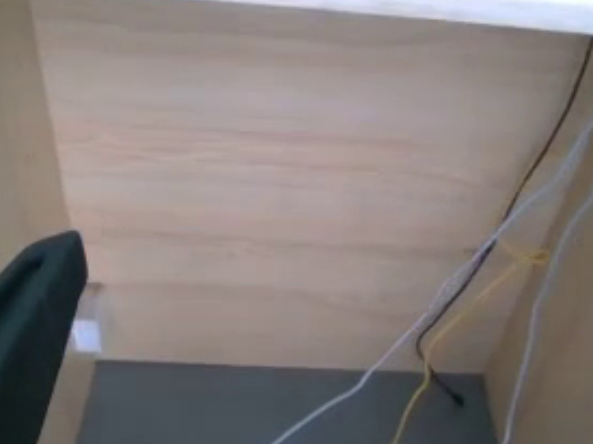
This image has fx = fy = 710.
distance from camera to the spot at (93, 119)? [cm] Number only.

91.3

distance from camera to the spot at (384, 432)? [cm] Number only.

117.0

distance from camera to the spot at (516, 182)? [cm] Number only.

99.2

distance from camera to the spot at (1, 177)? [cm] Number only.

74.5

distance from camera to the spot at (24, 188)? [cm] Number only.

82.1

distance from camera to the spot at (492, 255)? [cm] Number only.

108.6

Let me know the depth of the spot at (268, 102). [cm] Number only.

90.4

What's the distance between the spot at (384, 432) and the spot at (268, 102)? [cm] Number only.

60.0

